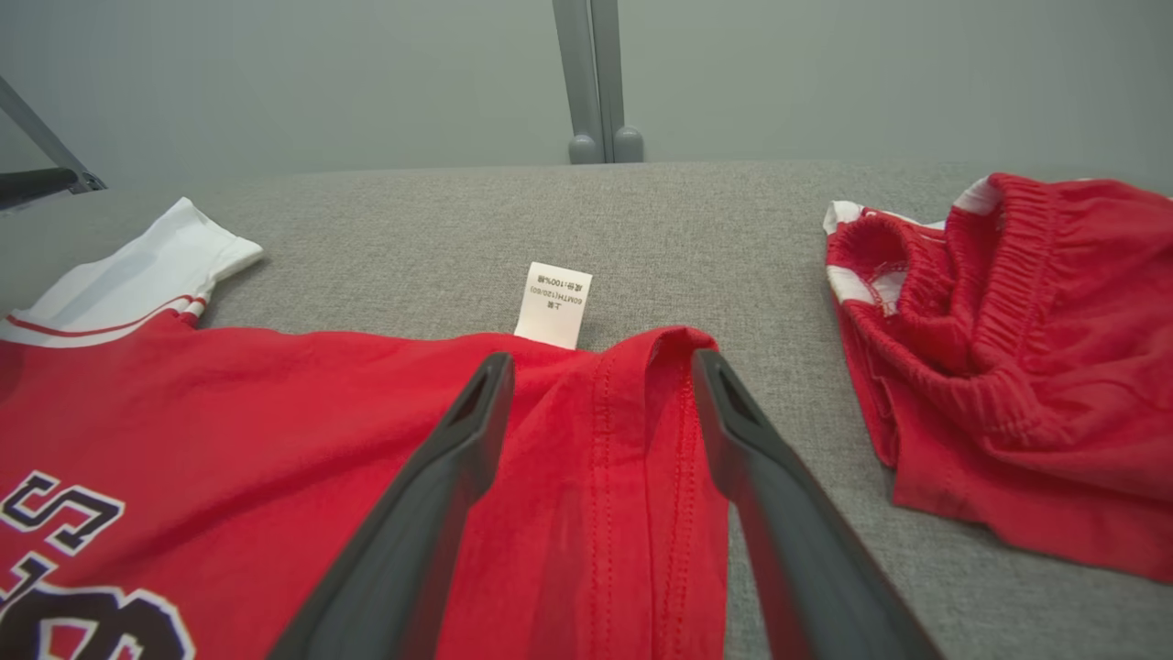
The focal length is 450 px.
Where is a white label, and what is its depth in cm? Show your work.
Pixel: (553, 305)
Endpoints: (544, 342), (562, 268)
Size in pixels = √((562 - 544)² + (342 - 268)²) = 76 px
Actual size ≈ 2.9 cm
Distance from the camera = focal length × actual size / size in pixels = 450 × 2.9 / 76 = 17.2 cm
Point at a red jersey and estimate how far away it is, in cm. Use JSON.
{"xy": [276, 431], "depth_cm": 16.6}
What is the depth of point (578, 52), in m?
0.502
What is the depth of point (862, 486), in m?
0.140
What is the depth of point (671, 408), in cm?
16.0
